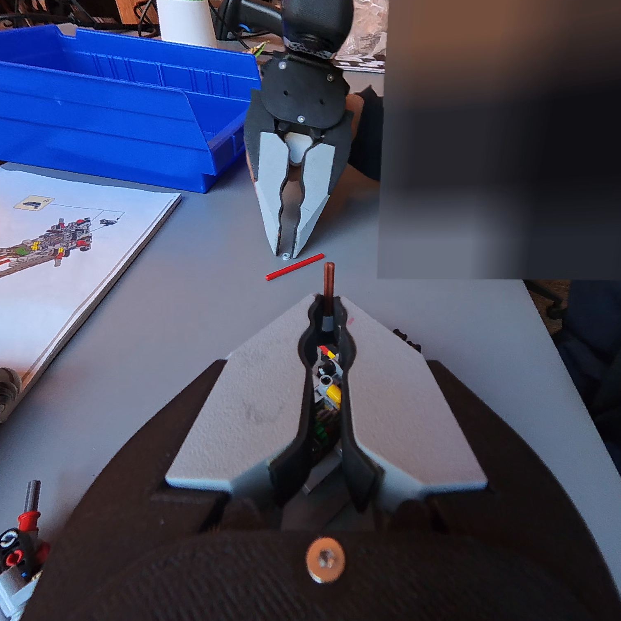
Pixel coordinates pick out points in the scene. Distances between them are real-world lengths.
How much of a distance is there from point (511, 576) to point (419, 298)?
0.844 feet

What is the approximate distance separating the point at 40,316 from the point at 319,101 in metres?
0.272

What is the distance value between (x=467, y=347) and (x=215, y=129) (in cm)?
48.7

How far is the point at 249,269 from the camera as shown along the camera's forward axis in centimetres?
30.2

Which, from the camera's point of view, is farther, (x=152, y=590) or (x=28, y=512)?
(x=28, y=512)

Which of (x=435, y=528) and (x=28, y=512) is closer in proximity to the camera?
(x=435, y=528)

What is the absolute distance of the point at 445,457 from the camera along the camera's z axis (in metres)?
0.066

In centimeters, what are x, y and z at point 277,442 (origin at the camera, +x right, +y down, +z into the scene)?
(-0.7, 2.9, 7.1)

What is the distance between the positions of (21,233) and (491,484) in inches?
15.57

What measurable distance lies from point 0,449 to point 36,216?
243 mm

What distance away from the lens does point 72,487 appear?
16.7 centimetres

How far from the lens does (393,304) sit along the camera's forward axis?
0.279 meters

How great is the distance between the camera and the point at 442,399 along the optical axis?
0.262 ft

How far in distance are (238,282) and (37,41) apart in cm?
46.6

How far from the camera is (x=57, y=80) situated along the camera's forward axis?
1.094 ft

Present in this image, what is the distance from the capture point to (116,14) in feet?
4.029

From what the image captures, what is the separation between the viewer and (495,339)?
255 mm

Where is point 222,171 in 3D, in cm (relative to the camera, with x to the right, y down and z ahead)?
(-10.8, -17.2, 43.4)

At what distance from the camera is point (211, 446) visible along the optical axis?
7.1 cm

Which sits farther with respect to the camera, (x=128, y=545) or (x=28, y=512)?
(x=28, y=512)

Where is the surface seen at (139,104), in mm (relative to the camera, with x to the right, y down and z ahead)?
(-158, -192, 333)
